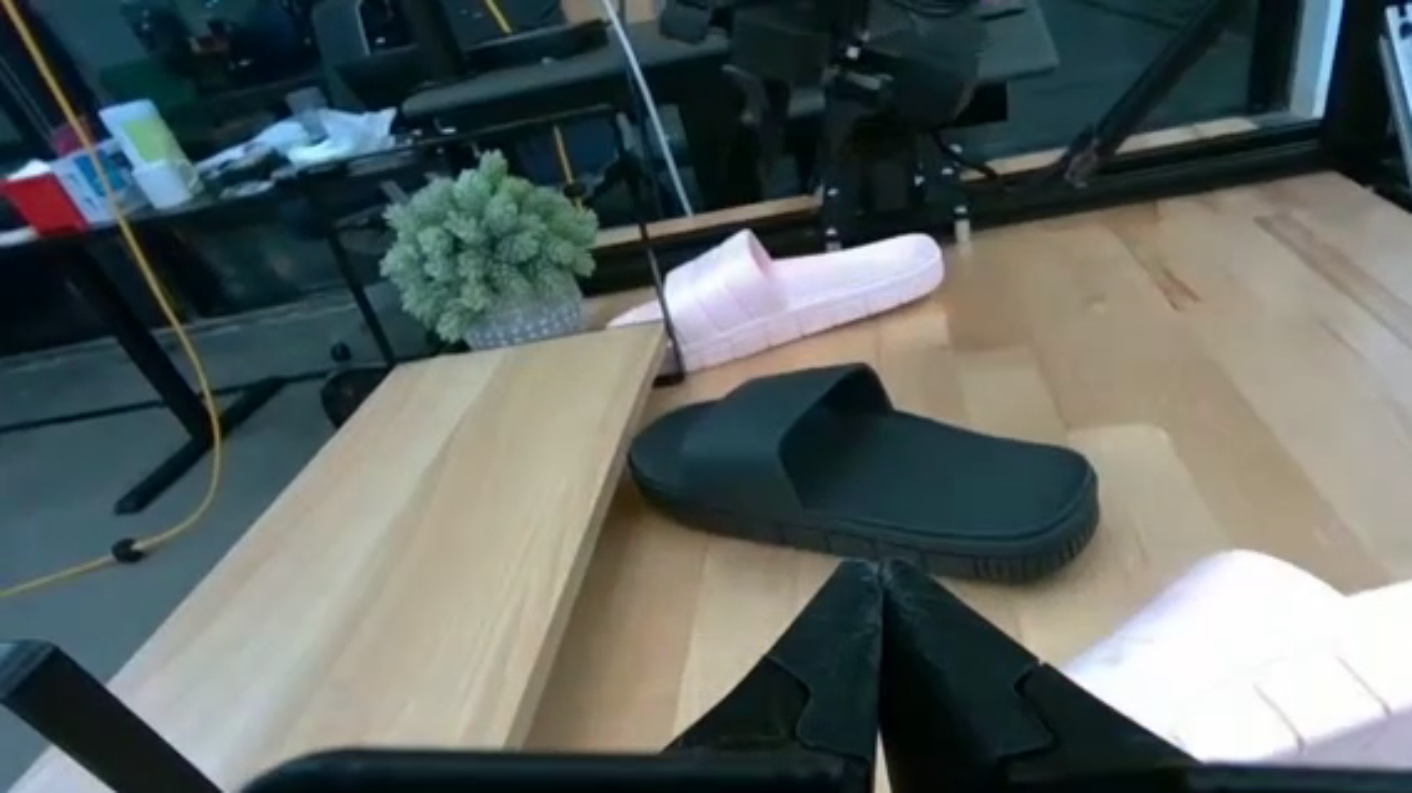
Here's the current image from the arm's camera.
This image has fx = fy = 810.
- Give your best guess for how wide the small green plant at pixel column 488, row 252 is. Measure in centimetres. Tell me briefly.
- Something like 9.6 centimetres.
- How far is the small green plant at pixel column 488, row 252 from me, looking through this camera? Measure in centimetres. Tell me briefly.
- Estimated at 55.4 centimetres.
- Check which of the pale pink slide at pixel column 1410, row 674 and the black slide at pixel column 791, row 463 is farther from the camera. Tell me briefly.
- Looks like the black slide.
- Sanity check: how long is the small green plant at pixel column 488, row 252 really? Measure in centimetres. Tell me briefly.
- close to 13.5 centimetres
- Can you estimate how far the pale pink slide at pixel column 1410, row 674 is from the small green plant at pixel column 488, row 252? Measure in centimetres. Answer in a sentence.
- It comes to 54.9 centimetres.
